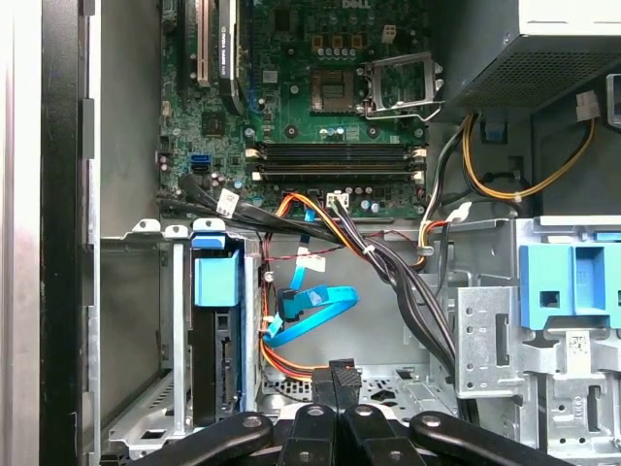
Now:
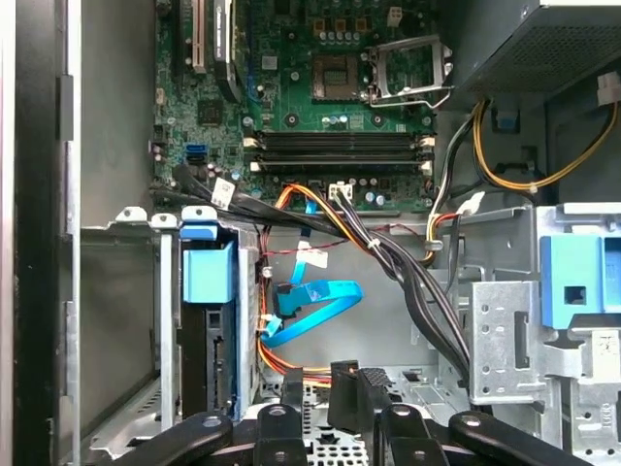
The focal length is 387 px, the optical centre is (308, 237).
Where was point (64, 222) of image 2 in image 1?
[86, 233]
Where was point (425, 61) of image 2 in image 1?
[417, 76]
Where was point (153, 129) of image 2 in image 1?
[160, 140]
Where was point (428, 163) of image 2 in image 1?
[420, 173]
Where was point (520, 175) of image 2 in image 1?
[507, 184]
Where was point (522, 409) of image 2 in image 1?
[503, 402]
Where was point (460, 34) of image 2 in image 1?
[450, 51]
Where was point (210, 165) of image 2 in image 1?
[213, 174]
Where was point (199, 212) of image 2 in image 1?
[208, 223]
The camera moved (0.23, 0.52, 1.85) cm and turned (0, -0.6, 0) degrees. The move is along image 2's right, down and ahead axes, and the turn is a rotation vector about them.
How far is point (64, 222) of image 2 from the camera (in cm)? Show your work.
Same point in image 1: (86, 233)
Lens distortion: small
Without the rotation = (86, 233) rotated by (0, 0.6, 0) degrees = (91, 233)
Disparity in x = 91 - 64 = 27 px
Pixels from centre = 91 - 308 = -217 px
Depth = (focal length * move right - pixels from centre * move ahead) / disparity = (387 * 0.23 - (-217) * 1.85) / 27 = (89.01 - (-401.45)) / 27 = 490.46 / 27 = 18.2 cm
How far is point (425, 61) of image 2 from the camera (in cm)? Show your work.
Same point in image 1: (417, 76)
Lens distortion: small
Without the rotation = (417, 76) rotated by (0, 0.6, 0) degrees = (421, 76)
Disparity in y = 76 - 61 = 15 px
Pixels from centre = 76 - 237 = -161 px
Depth = (focal length * move down - pixels from centre * move ahead) / disparity = (387 * 0.52 - (-161) * 1.85) / 15 = (201.24 - (-297.85)) / 15 = 499.09 / 15 = 33.3 cm
